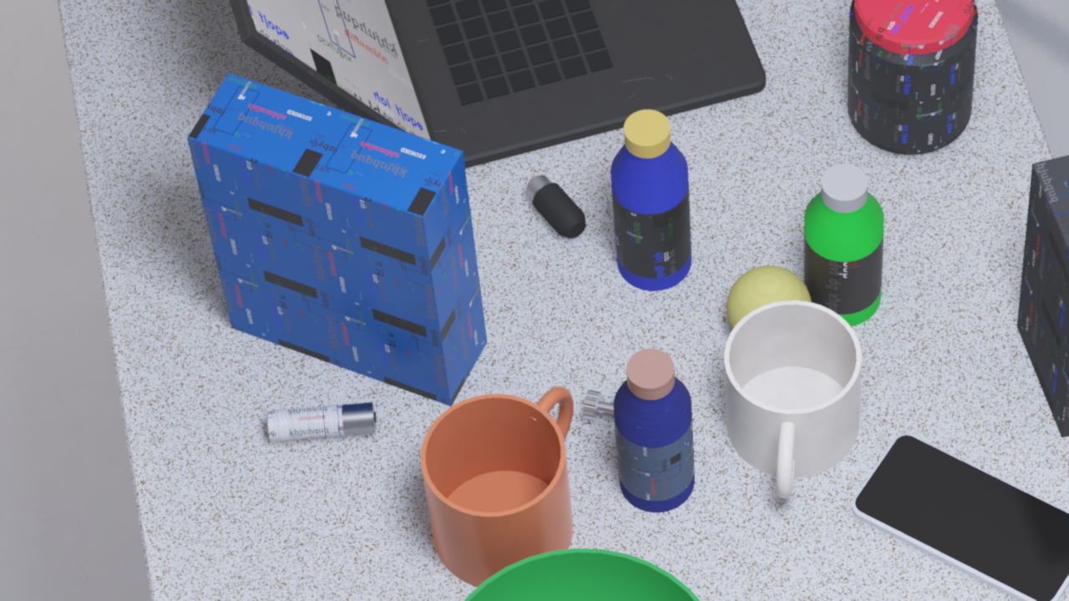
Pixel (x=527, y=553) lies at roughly 2.2 m from the camera.
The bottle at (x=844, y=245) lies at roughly 2.2 m from the camera.
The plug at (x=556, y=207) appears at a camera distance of 2.4 m.
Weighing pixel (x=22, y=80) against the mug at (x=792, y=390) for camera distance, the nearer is the mug at (x=792, y=390).
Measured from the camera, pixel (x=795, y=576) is 2.2 m away.
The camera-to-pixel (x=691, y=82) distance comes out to 2.4 m.
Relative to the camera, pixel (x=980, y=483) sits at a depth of 2.2 m.
